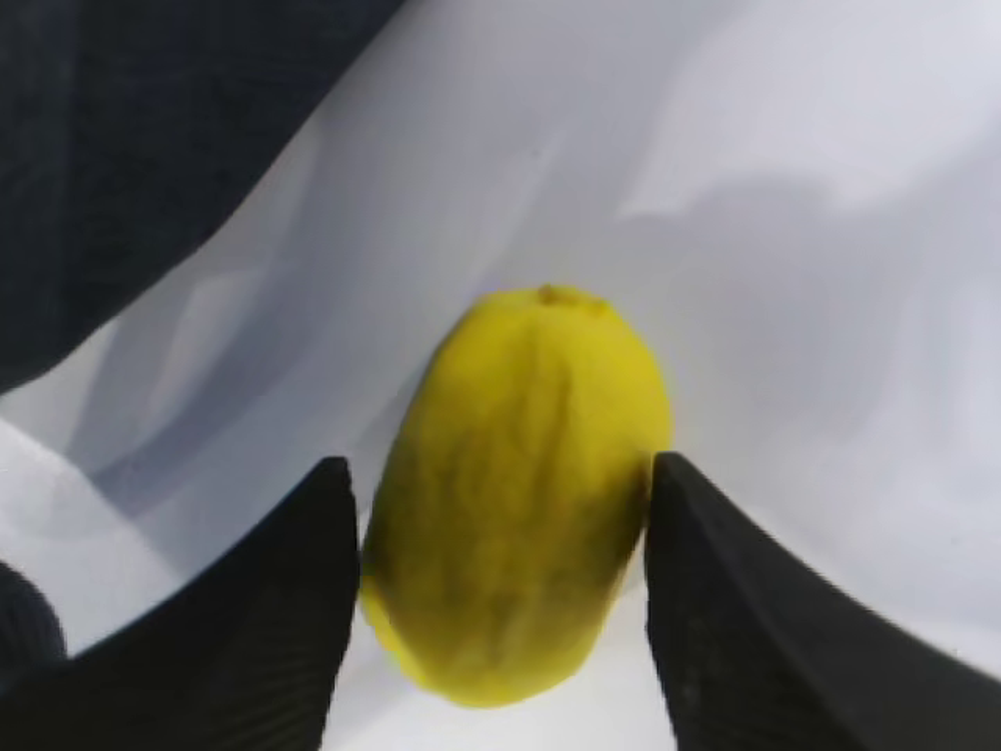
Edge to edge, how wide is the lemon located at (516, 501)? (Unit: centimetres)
Close to 4.1 centimetres.
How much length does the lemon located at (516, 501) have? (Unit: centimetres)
My estimate is 6.6 centimetres.
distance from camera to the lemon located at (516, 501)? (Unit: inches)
The lemon located at (516, 501) sits about 4.3 inches away.
